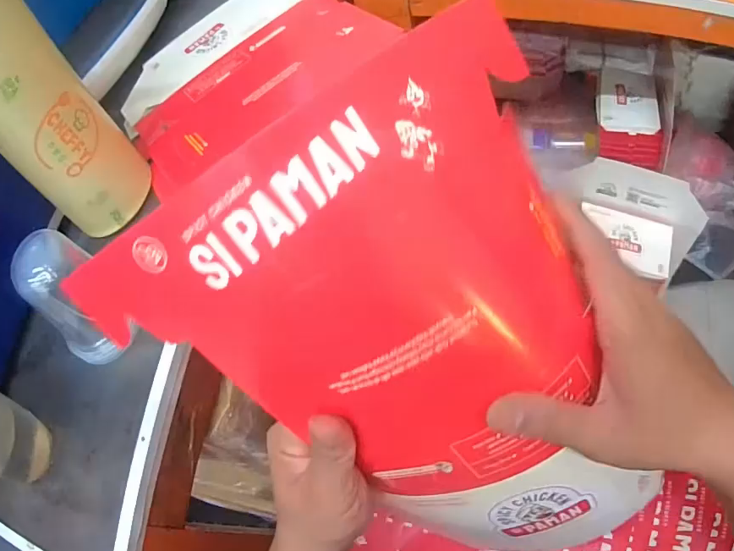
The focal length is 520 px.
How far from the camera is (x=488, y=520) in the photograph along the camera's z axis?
31.3 cm

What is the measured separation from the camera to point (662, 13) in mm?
546

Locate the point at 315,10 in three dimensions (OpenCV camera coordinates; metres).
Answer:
(-0.072, -0.322, 0.582)

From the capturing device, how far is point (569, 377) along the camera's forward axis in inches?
10.04

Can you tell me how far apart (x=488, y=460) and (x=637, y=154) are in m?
0.73

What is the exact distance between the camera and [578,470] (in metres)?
0.28

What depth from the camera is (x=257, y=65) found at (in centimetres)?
54.9

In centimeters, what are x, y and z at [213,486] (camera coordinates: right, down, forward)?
(-23.0, 30.4, 69.4)

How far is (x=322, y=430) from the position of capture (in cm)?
24.9

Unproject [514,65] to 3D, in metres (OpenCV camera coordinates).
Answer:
(0.069, -0.101, 0.229)

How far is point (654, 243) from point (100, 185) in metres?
0.83

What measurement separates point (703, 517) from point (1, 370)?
686 mm

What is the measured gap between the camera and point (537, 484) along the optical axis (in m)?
0.28

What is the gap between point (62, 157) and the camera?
40.6 centimetres

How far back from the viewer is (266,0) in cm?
62.2

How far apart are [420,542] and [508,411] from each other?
26.4 cm
